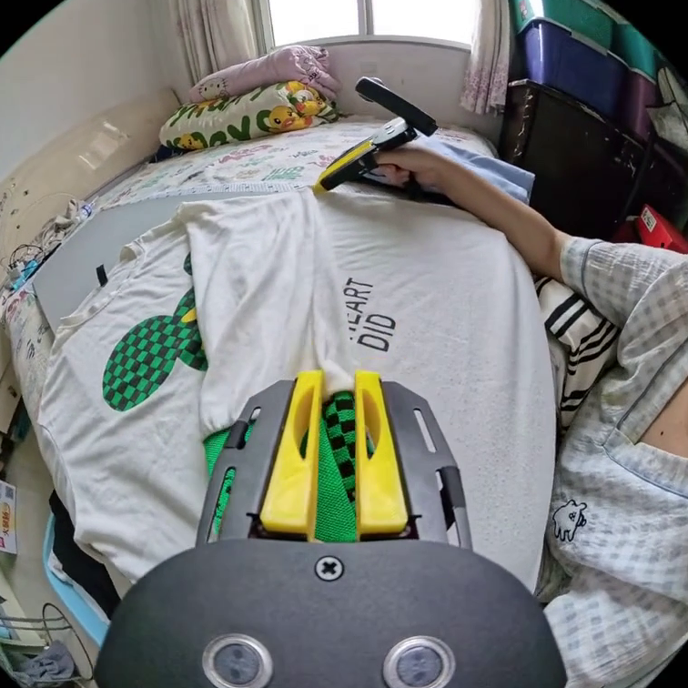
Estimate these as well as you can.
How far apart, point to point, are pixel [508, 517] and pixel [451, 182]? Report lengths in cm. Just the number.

64.2

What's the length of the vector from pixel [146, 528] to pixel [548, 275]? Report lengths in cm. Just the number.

90.0

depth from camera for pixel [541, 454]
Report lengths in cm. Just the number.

24.5

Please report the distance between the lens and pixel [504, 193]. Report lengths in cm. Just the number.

47.5

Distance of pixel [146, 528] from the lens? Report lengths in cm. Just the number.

20.8

